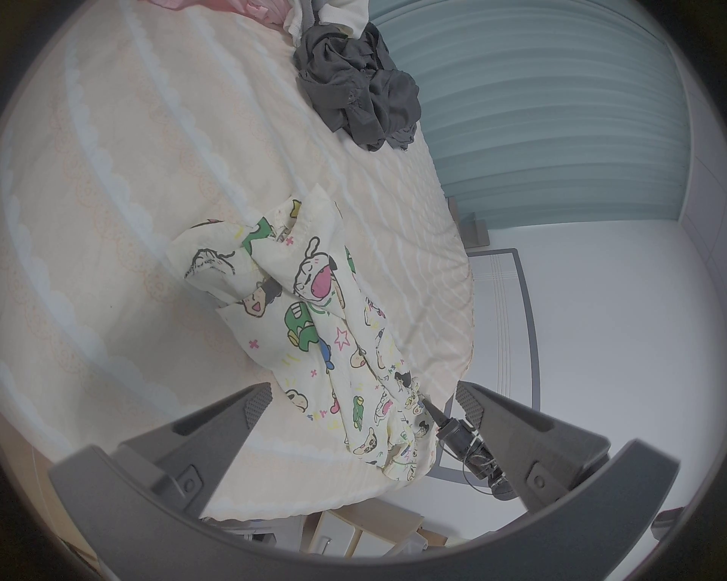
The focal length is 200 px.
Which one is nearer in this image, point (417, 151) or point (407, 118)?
point (407, 118)

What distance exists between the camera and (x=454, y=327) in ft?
2.225

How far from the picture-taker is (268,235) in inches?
5.60

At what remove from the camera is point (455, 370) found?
669 mm

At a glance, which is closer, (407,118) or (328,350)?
(328,350)

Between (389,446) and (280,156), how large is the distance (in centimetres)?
46.8

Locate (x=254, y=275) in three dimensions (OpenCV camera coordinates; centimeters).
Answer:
(-8.0, -1.1, 13.4)

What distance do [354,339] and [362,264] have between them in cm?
11.8

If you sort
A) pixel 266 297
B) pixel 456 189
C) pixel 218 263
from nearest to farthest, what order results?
pixel 218 263
pixel 266 297
pixel 456 189

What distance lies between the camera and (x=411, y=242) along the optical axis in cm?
47.4

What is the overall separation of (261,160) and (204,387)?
20.3 centimetres

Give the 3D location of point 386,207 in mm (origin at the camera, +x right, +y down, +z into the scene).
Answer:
(50, -169, 378)

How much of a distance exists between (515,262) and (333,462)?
61.48 inches

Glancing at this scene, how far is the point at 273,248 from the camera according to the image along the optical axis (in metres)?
0.133

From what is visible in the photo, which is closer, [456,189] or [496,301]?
[496,301]

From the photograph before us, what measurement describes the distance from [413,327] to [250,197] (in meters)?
0.417

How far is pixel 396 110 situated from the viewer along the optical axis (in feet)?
1.133

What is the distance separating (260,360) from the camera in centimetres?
14.3

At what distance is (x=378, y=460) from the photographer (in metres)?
0.270

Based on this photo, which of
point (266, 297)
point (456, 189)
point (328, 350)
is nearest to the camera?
point (266, 297)

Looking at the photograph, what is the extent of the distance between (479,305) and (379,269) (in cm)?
106.0

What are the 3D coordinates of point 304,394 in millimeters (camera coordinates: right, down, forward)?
(-58, 105, 179)

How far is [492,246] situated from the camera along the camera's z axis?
1.368 meters
